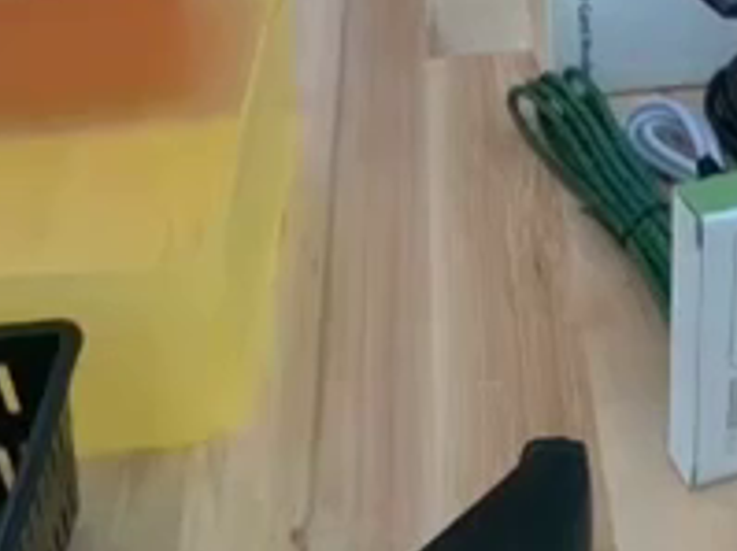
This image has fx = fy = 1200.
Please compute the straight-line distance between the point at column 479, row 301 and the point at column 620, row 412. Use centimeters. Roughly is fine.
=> My estimate is 6 centimeters.
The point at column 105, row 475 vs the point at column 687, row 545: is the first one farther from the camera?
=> yes
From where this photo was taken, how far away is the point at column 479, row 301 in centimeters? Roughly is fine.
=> Somewhere near 37 centimeters.
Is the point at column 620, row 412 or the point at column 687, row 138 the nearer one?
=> Pretty sure it's the point at column 620, row 412.
